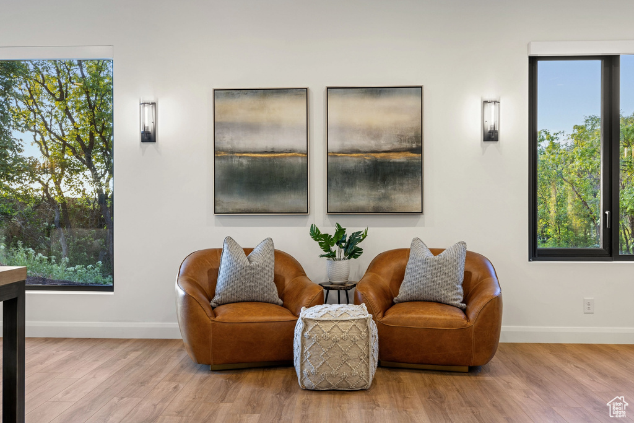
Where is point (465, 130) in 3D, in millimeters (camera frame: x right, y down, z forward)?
(1259, -688, 3635)

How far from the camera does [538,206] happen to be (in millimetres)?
3705

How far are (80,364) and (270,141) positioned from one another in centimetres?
220

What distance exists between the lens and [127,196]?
12.3ft

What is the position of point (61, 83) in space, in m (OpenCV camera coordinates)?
(-2.31, -1.15, 3.87)

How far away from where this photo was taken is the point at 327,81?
145 inches

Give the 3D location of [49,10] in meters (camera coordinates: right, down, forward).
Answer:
(-2.33, -1.75, 3.73)

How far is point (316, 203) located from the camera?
3.69 meters

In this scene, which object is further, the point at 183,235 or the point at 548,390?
the point at 183,235

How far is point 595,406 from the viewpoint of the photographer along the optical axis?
92.9 inches

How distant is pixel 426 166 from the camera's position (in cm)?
364

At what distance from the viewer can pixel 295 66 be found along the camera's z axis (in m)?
3.68

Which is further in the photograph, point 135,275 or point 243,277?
point 135,275

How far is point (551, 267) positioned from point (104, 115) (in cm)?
411

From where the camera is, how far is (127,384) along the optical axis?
2680 mm

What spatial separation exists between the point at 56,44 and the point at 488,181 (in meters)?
3.92

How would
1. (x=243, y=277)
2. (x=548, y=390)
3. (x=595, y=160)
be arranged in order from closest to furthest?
(x=548, y=390) < (x=243, y=277) < (x=595, y=160)

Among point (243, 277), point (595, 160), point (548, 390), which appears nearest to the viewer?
point (548, 390)

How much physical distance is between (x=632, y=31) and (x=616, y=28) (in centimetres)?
14

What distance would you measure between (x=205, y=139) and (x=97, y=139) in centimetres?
103

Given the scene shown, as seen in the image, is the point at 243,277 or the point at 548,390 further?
the point at 243,277

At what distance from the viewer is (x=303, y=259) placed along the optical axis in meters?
3.70

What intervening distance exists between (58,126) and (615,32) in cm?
488
